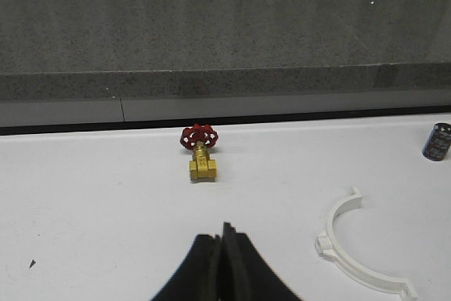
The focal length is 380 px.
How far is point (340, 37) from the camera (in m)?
0.60
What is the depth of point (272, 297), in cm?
7.9
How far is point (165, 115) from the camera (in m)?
0.58
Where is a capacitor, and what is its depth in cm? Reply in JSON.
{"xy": [442, 135], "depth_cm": 51.1}
